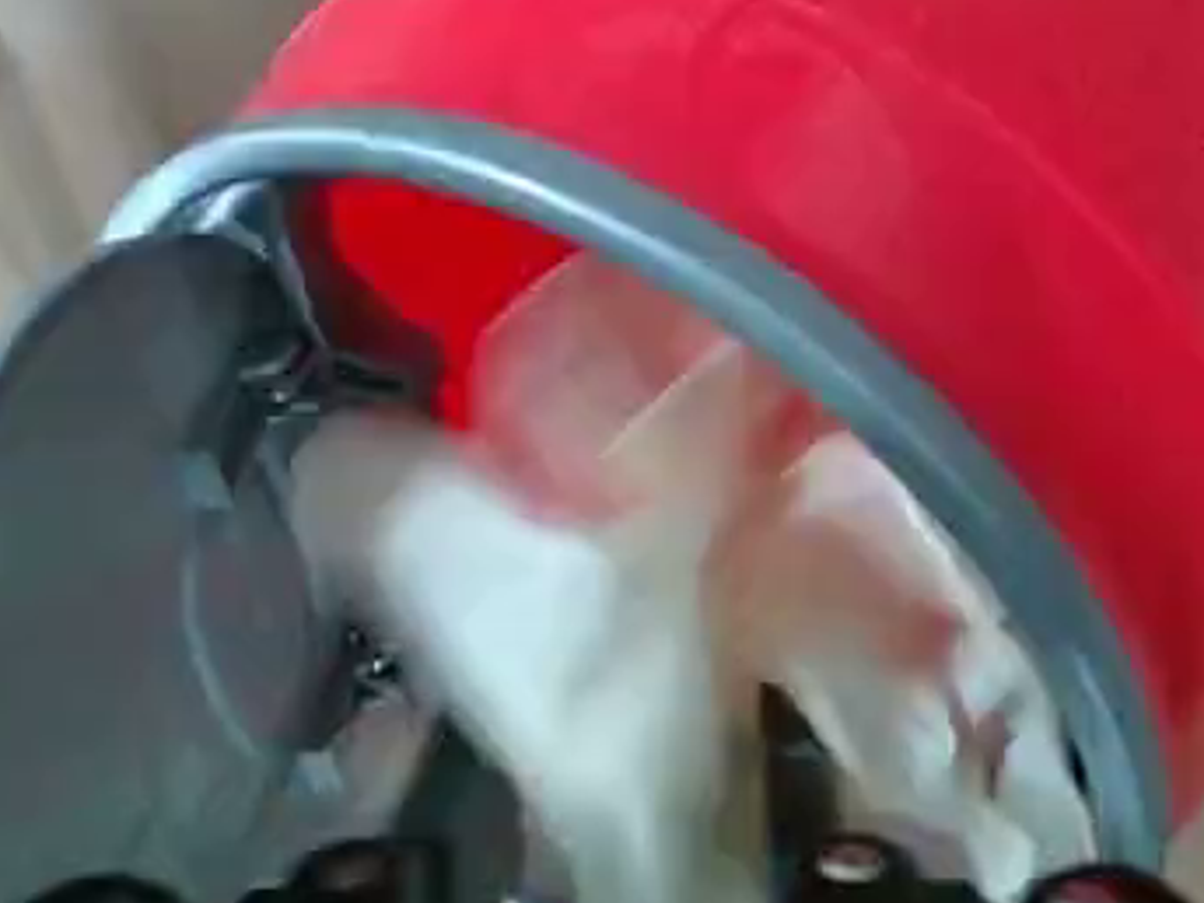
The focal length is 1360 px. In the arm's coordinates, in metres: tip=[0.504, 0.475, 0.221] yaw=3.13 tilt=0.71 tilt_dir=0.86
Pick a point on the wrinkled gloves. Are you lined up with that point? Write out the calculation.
Wrinkled gloves: at (603, 614)
Going straight down, the gripper lands at: (640, 743)
Error right in the image ≈ -0.006 m
Error up in the image ≈ 0.016 m
Image right, in the arm's axes = (cos(yaw), sin(yaw)) = (cos(3.13), sin(3.13)) = (-1.000, 0.012)
Image up, in the arm's axes = (-sin(yaw), cos(yaw)) = (-0.012, -1.000)
Move = error right × image right + error up × image up = -0.006 × (-1.000, 0.012) + 0.016 × (-0.012, -1.000) = (0.006, -0.016) m
Goal = tip + move = (0.504, 0.475) + (0.006, -0.016) = (0.510, 0.459) m
Distance to move = √(0.006² + (-0.016)²) = 0.017 m
Lined up (within 0.02 m)? 0.017 < 0.02, so yes
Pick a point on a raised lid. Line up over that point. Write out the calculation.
Raised lid: at (47, 614)
Going straight down, the gripper lands at: (640, 743)
Error right in the image ≈ -0.056 m
Error up in the image ≈ 0.020 m
Image right, in the arm's axes = (cos(yaw), sin(yaw)) = (cos(3.13), sin(3.13)) = (-1.000, 0.012)
Image up, in the arm's axes = (-sin(yaw), cos(yaw)) = (-0.012, -1.000)
Move = error right × image right + error up × image up = -0.056 × (-1.000, 0.012) + 0.020 × (-0.012, -1.000) = (0.056, -0.021) m
Goal = tip + move = (0.504, 0.475) + (0.056, -0.021) = (0.560, 0.454) m
Distance to move = √(0.056² + (-0.021)²) = 0.060 m
Lined up to begin with (within 0.02 m)? 0.060 ≥ 0.02, so no
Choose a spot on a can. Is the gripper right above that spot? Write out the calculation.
Can: at (1058, 54)
Going straight down, the gripper lands at: (640, 743)
Error right in the image ≈ 0.018 m
Error up in the image ≈ 0.060 m
Image right, in the arm's axes = (cos(yaw), sin(yaw)) = (cos(3.13), sin(3.13)) = (-1.000, 0.012)
Image up, in the arm's axes = (-sin(yaw), cos(yaw)) = (-0.012, -1.000)
Move = error right × image right + error up × image up = 0.018 × (-1.000, 0.012) + 0.060 × (-0.012, -1.000) = (-0.019, -0.060) m
Goal = tip + move = (0.504, 0.475) + (-0.019, -0.060) = (0.485, 0.415) m
Distance to move = √((-0.019)² + (-0.060)²) = 0.063 m
Lined up (within 0.02 m)? 0.063 ≥ 0.02, so no
